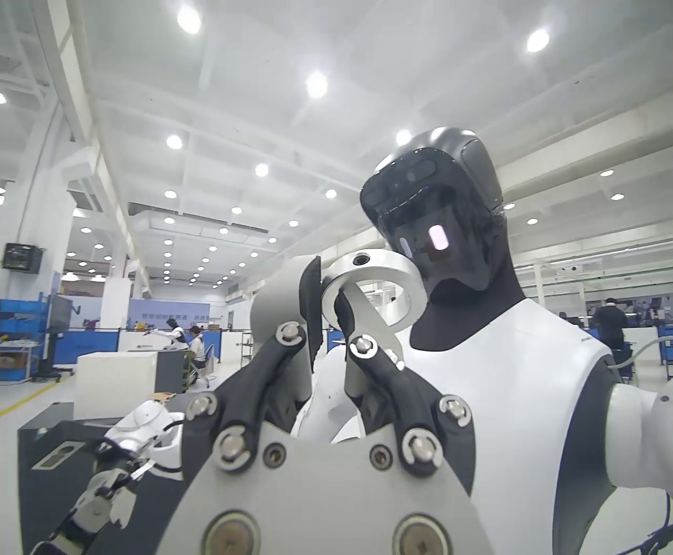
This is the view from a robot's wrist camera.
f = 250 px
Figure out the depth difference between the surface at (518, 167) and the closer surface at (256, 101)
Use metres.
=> 0.87m
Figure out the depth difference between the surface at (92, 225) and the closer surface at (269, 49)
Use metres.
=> 2.76m
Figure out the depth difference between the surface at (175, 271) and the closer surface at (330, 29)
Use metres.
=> 4.68m
